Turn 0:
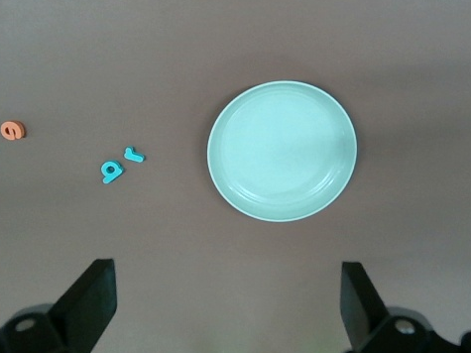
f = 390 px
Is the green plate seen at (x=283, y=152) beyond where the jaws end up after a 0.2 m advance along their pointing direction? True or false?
true

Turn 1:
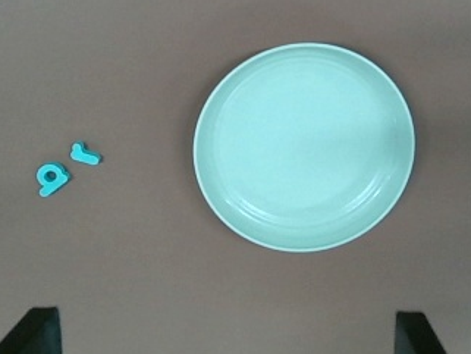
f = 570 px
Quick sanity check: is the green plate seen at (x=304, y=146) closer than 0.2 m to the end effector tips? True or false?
false

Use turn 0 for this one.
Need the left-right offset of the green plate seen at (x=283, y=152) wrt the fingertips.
right by 0.050 m

